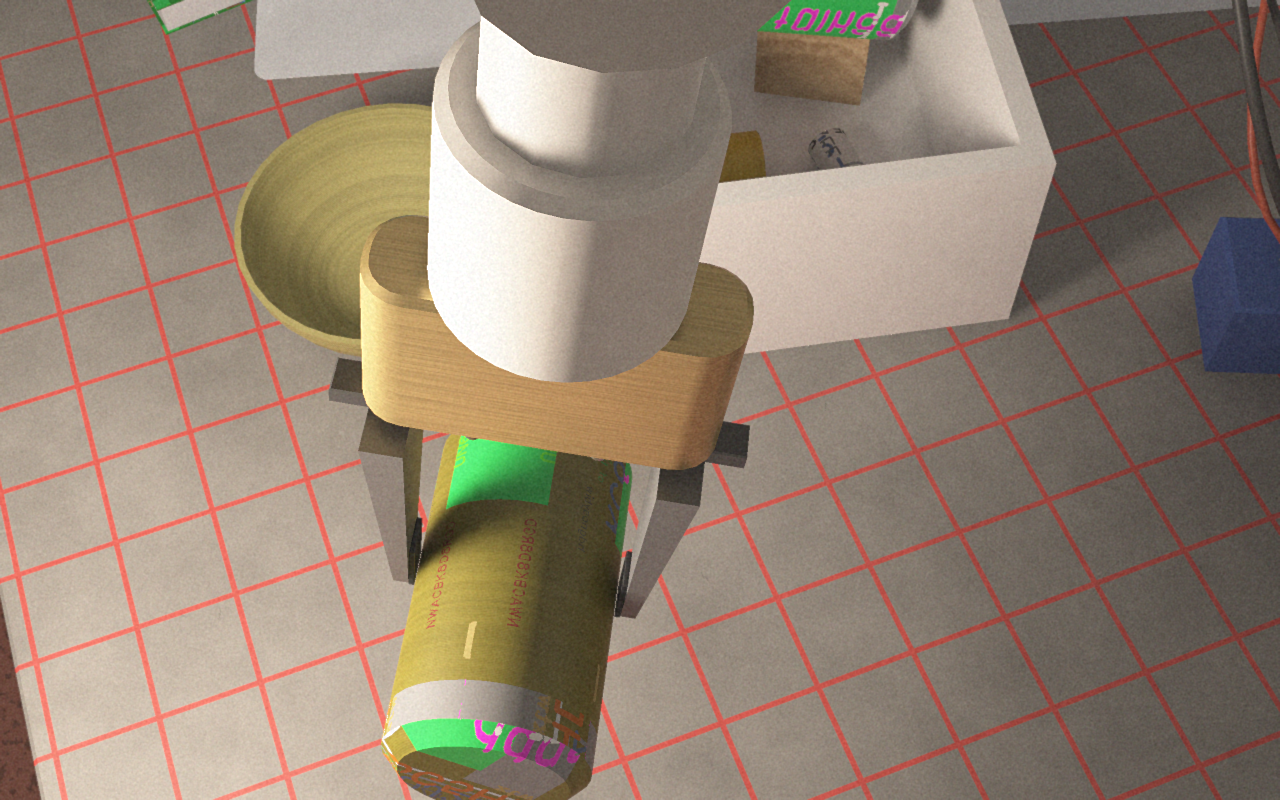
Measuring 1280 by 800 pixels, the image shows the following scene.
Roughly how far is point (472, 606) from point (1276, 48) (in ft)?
2.04

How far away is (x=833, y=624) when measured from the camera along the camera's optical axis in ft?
2.44

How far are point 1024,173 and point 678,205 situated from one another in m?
0.41

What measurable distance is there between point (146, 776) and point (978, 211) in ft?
1.43

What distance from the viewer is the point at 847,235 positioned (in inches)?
29.37

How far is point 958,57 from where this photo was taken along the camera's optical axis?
80.8cm

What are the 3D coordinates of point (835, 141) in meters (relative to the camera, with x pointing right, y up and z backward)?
(0.099, 0.131, -0.854)

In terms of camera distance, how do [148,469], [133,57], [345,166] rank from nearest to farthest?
[148,469]
[345,166]
[133,57]

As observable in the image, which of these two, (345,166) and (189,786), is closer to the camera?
(189,786)

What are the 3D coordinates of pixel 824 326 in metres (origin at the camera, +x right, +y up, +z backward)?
(0.088, 0.035, -0.808)

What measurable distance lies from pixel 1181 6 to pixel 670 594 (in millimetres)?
453

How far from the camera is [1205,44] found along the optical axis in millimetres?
916

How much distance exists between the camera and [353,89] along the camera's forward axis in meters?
0.91

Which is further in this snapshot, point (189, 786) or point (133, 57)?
point (133, 57)

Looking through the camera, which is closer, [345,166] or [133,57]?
[345,166]

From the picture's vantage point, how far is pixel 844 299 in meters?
0.79

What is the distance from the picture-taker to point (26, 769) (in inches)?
63.66

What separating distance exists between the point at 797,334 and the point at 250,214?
0.27m

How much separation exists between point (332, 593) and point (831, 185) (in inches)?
11.24

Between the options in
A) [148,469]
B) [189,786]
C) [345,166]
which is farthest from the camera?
[345,166]

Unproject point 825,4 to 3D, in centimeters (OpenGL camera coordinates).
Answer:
(8.7, 18.5, -78.7)

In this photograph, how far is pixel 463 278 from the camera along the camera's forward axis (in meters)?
0.37

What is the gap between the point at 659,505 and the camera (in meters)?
0.45
